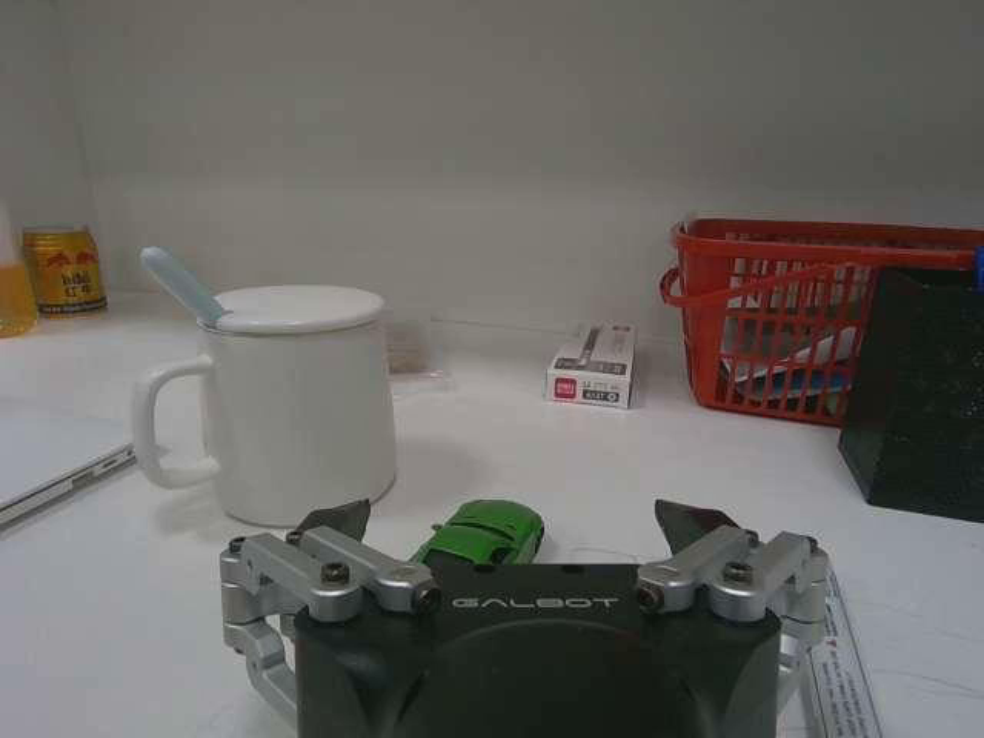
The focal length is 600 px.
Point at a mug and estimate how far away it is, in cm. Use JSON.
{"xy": [285, 400], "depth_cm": 25.4}
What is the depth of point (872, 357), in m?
0.31
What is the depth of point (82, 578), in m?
0.24
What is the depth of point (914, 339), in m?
0.27
